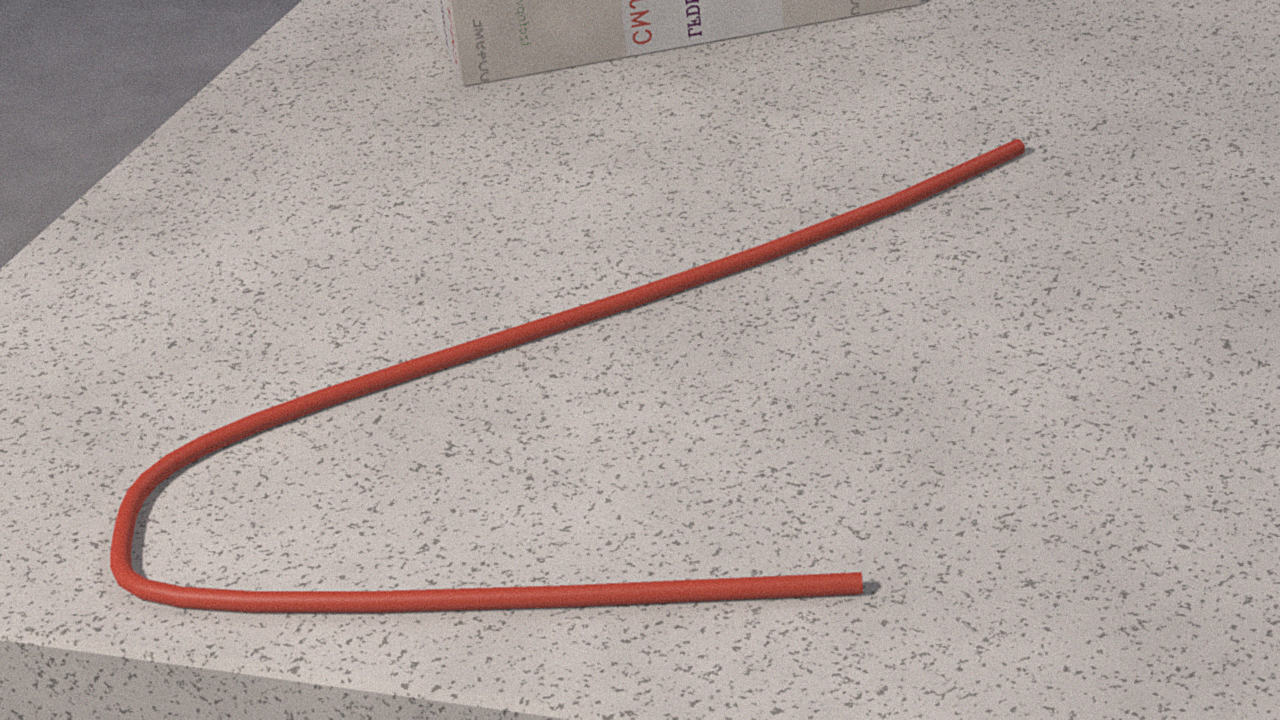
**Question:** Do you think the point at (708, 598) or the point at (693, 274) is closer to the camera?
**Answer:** the point at (708, 598)

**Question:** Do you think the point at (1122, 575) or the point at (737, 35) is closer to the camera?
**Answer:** the point at (1122, 575)

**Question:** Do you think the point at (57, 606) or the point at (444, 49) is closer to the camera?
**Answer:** the point at (57, 606)

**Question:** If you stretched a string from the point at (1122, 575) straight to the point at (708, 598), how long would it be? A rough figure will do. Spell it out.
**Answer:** ninety-two millimetres

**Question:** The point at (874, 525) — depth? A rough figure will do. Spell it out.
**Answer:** six hundred millimetres

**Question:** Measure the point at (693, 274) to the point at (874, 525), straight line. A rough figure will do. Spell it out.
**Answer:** one hundred thirty millimetres

